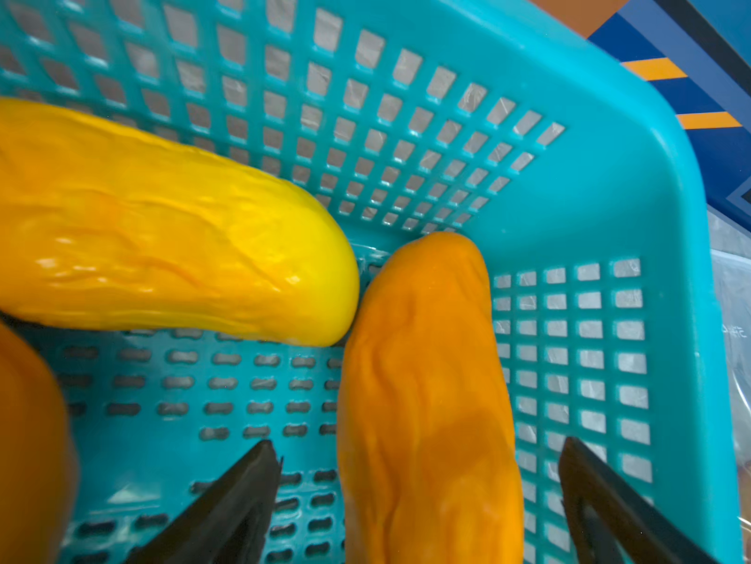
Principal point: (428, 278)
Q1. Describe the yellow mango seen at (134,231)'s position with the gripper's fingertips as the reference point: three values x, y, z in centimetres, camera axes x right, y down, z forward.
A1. (-7.3, -6.1, -1.5)

